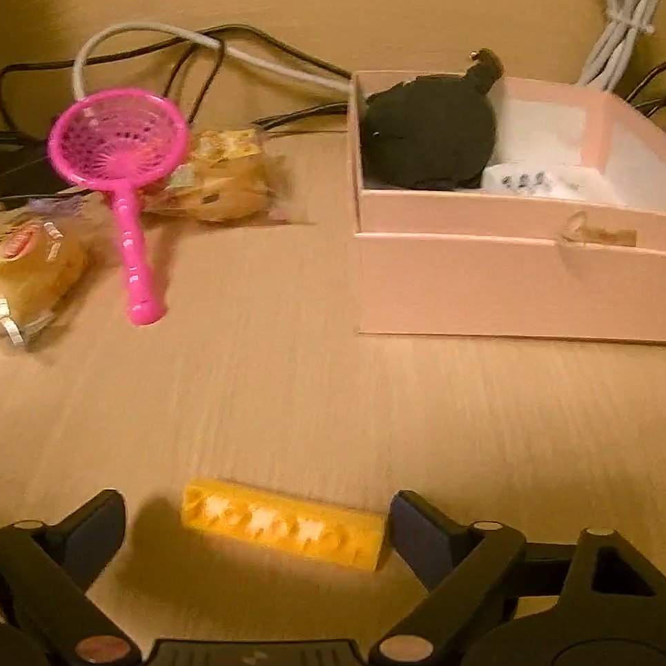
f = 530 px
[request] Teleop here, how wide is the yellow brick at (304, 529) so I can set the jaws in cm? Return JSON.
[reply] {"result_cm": 1.7}
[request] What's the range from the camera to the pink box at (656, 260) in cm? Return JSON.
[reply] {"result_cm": 17.0}
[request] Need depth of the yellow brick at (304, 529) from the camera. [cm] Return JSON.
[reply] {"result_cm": 15.8}
